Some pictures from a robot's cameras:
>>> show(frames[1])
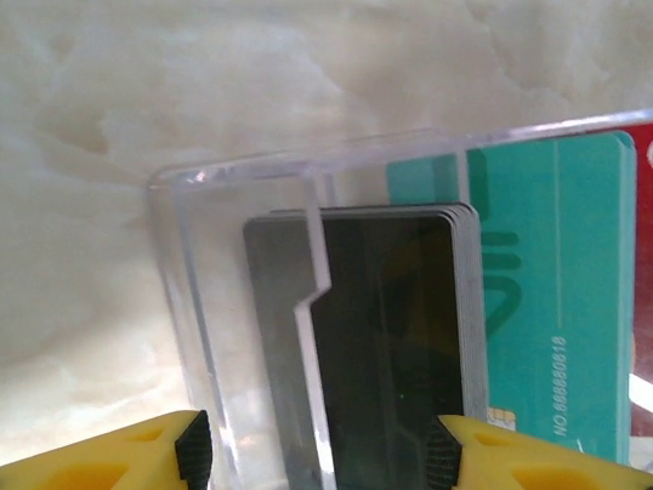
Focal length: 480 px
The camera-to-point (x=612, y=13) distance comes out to 21.1 centimetres.
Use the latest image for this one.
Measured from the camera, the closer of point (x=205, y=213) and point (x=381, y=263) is point (x=381, y=263).
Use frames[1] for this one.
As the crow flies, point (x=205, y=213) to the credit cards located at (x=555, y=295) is 8.8 centimetres.
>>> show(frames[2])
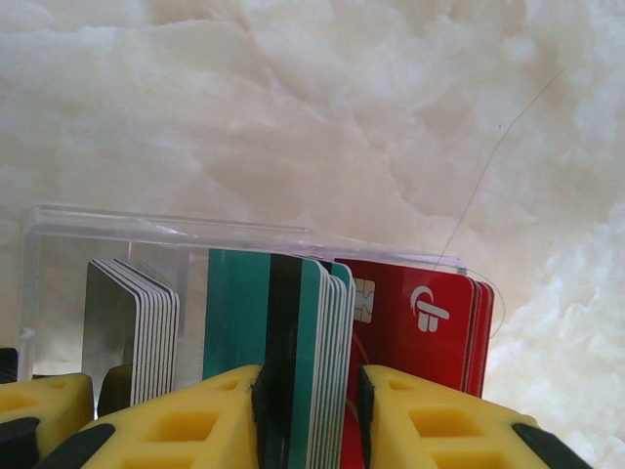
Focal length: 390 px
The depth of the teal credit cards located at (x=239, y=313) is 10.4 centimetres.
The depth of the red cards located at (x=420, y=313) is 9.4 centimetres.
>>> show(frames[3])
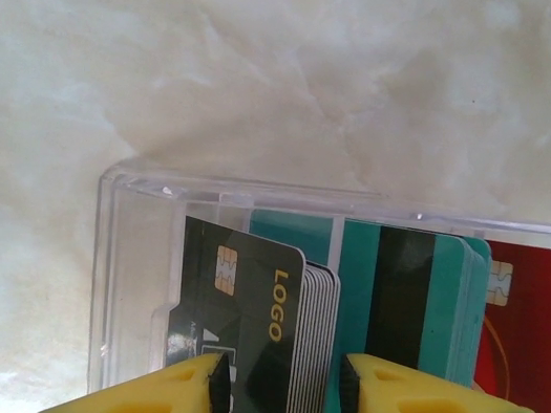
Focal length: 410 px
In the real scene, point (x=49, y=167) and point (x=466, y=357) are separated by 11.6 centimetres, point to point.
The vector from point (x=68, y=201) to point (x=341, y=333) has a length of 8.4 centimetres.
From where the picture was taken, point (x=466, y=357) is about 8.5 centimetres away.
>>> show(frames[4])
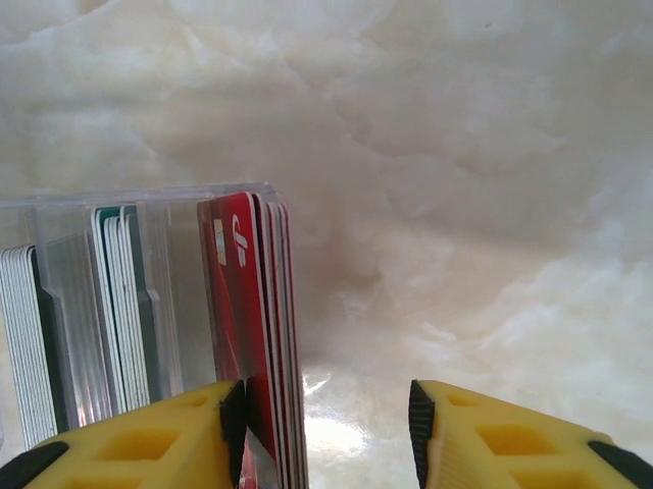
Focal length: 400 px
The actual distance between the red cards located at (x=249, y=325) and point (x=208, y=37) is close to 10.9 centimetres.
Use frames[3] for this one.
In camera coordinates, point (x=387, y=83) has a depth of 14.5 centimetres.
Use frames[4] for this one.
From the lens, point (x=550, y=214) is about 14.0 centimetres away.
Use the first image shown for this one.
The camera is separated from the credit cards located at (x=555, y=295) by 11.2 centimetres.
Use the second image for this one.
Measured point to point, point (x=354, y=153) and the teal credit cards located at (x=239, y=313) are 8.0 centimetres apart.
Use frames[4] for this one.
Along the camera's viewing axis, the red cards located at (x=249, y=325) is 9.0 centimetres out.
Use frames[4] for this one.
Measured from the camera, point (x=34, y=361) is 10.5 centimetres away.
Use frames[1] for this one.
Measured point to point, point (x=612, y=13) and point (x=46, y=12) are 22.0 centimetres apart.
